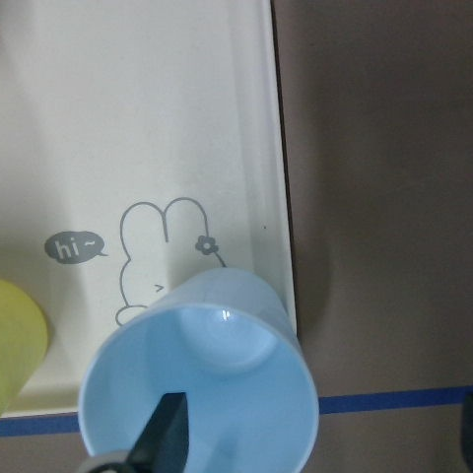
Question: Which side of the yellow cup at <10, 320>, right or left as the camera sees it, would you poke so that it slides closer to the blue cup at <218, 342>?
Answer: left

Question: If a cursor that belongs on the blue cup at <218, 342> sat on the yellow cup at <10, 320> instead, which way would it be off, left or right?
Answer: left

